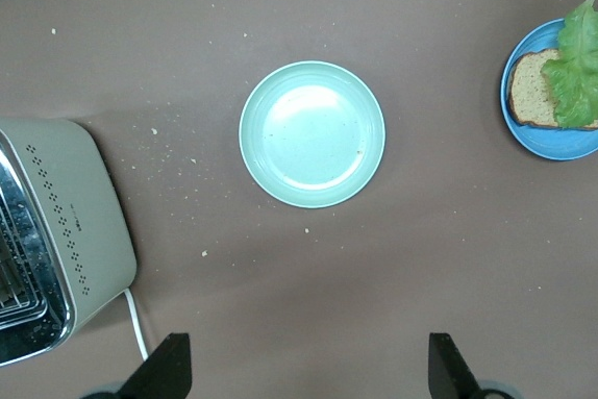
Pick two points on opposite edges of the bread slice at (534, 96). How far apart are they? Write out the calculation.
Real span ~ 10.3 cm
Opposite edges: (534, 52), (534, 125)
Apparent span = 125 - 52 = 73 px
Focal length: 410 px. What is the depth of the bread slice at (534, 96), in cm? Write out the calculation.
Distance from the camera = focal length * real span / apparent span = 410 * 10.3 / 73 = 57.8 cm
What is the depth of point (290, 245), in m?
0.592
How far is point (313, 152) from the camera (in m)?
0.571
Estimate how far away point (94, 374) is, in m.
0.592
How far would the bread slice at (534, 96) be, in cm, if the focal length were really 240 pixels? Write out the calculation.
Distance from the camera = focal length * real span / apparent span = 240 * 10.3 / 73 = 33.9 cm
